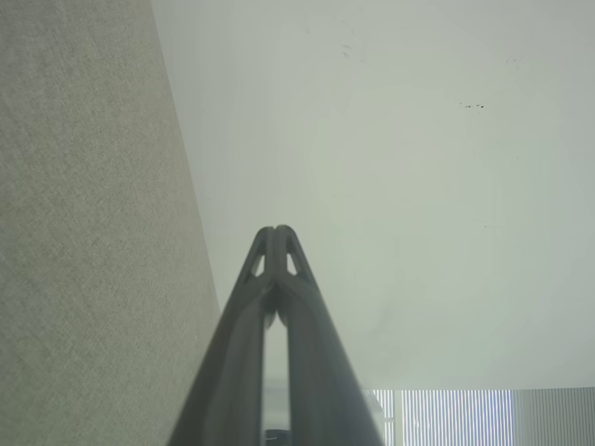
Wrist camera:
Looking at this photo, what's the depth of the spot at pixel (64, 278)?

Somewhere near 17 cm.

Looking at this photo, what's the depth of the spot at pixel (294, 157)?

Somewhere near 56 cm.

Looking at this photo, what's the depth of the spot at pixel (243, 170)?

Somewhere near 57 cm.

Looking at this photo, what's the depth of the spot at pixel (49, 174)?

Somewhere near 16 cm.

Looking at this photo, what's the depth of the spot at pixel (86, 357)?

Somewhere near 19 cm.

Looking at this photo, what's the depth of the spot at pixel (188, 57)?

Somewhere near 48 cm.

